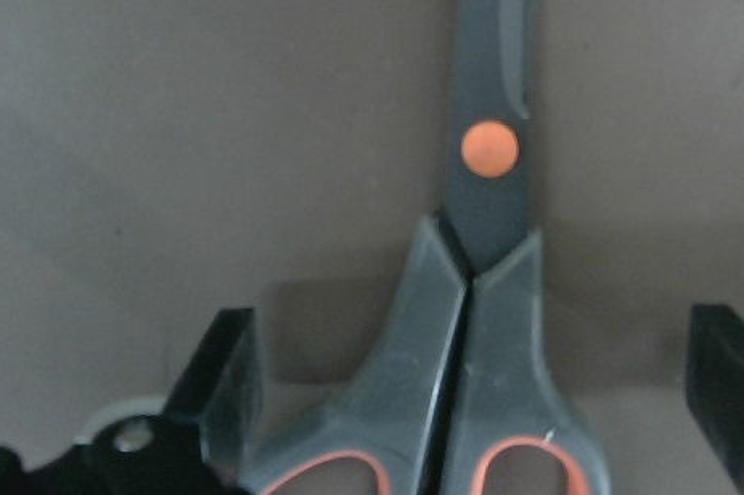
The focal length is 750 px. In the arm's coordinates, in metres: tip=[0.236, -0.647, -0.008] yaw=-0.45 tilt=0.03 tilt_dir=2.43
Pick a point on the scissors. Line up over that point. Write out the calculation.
Scissors: pixel (450, 389)
Where the gripper would land: (473, 322)
Offset right in the picture: about -0.005 m
Offset up in the picture: about -0.004 m
Picture right, in the arm's axes = (cos(yaw), sin(yaw)) = (cos(-0.45), sin(-0.45)) = (0.900, -0.435)
Picture up, in the arm's axes = (-sin(yaw), cos(yaw)) = (0.435, 0.900)
Move = offset right * picture right + offset up * picture up = -0.005 * (0.900, -0.435) + (-0.004) * (0.435, 0.900) = (-0.006, -0.001) m
New position = tip + move = (0.236, -0.647) + (-0.006, -0.001) = (0.230, -0.648) m
Length of the move = sqrt((-0.006)^2 + (-0.001)^2) = 0.006 m
Already lined up (within 0.02 m)? 0.006 < 0.02, so yes
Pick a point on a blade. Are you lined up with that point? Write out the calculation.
Blade: pixel (487, 206)
Where the gripper would land: (473, 322)
Offset right in the picture: about 0.003 m
Offset up in the picture: about 0.031 m
Picture right, in the arm's axes = (cos(yaw), sin(yaw)) = (cos(-0.45), sin(-0.45)) = (0.900, -0.435)
Picture up, in the arm's axes = (-sin(yaw), cos(yaw)) = (0.435, 0.900)
Move = offset right * picture right + offset up * picture up = 0.003 * (0.900, -0.435) + 0.031 * (0.435, 0.900) = (0.016, 0.027) m
New position = tip + move = (0.236, -0.647) + (0.016, 0.027) = (0.252, -0.620) m
Length of the move = sqrt(0.016^2 + 0.027^2) = 0.031 m
Lined up (within 0.02 m)? 0.031 >= 0.02, so no
